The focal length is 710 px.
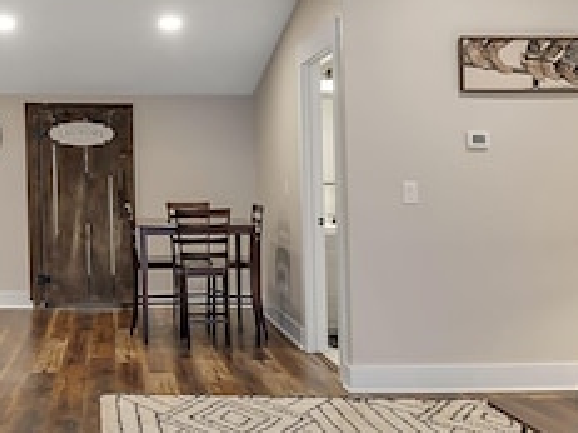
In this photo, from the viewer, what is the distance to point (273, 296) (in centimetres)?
608

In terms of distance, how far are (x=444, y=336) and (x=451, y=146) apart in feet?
3.48

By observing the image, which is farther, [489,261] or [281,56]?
[281,56]

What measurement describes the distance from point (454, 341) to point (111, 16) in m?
3.47

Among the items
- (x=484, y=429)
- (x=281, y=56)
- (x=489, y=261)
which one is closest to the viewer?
(x=484, y=429)

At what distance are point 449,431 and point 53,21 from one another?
13.5ft

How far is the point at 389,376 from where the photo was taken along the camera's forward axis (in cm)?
417

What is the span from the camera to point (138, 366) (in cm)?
444

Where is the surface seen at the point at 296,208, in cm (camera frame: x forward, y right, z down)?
(522, 1, -6)

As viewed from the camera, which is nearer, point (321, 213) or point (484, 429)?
point (484, 429)

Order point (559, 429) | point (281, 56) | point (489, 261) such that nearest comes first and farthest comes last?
point (559, 429) → point (489, 261) → point (281, 56)

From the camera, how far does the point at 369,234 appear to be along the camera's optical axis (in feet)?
13.5

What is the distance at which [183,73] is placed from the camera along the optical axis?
21.0 feet

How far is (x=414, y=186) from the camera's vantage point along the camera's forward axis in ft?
13.7

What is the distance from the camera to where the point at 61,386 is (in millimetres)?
3897

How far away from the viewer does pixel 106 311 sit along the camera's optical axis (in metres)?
6.40

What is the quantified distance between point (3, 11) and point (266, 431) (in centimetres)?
382

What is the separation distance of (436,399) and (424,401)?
9cm

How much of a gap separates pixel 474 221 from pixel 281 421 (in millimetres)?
1598

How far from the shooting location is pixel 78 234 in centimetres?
655

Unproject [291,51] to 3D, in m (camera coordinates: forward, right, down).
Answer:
(5.34, -0.02, -1.24)

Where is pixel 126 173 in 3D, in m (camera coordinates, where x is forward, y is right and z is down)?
(6.69, -1.61, -0.42)
